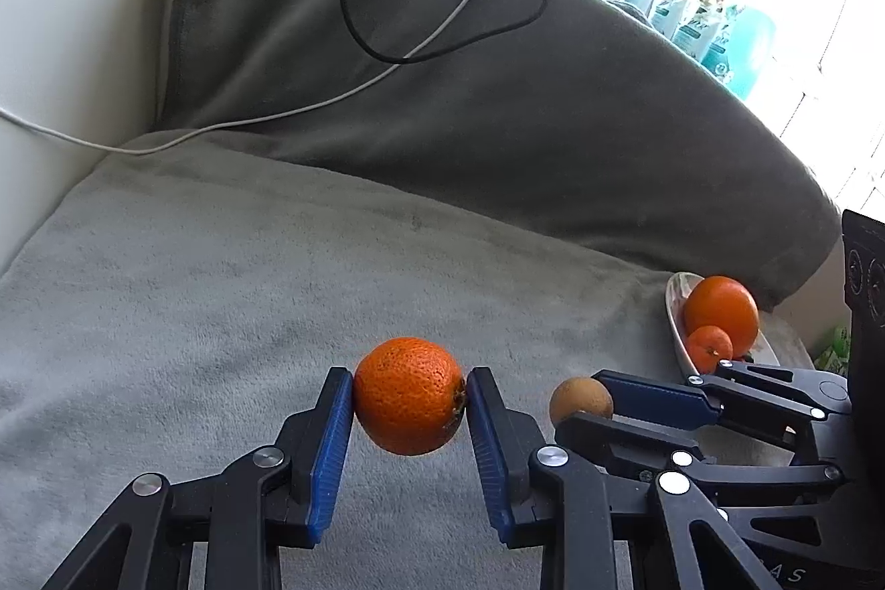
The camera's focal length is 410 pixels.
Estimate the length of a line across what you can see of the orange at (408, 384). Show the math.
True span: about 3.5 cm
Endpoints: (408, 337), (408, 455)
Apparent span = 455 - 337 = 118 px
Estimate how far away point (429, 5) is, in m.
0.24
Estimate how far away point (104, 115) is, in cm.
20.9
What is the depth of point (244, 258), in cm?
20.8
